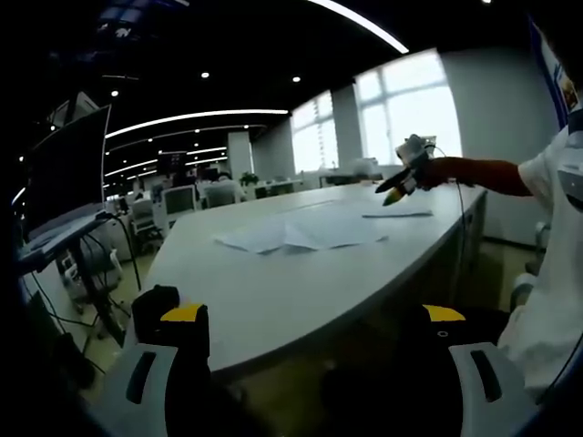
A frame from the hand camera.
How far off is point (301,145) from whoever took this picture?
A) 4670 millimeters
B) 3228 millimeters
A
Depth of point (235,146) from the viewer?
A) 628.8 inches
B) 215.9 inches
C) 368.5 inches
B
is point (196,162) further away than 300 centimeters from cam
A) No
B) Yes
B
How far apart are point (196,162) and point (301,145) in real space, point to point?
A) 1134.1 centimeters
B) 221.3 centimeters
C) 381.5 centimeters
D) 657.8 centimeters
C
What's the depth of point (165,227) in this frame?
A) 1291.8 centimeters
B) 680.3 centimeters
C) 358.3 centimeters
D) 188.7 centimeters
D
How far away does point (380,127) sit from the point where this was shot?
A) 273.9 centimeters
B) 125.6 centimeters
A
